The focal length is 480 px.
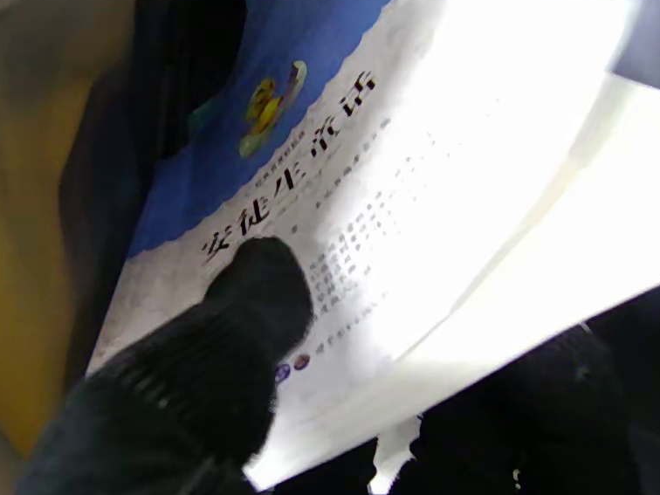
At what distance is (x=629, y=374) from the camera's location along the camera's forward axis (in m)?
0.130

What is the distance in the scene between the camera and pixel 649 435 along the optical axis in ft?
0.412

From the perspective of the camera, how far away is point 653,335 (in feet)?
0.418

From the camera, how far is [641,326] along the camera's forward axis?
13.0cm
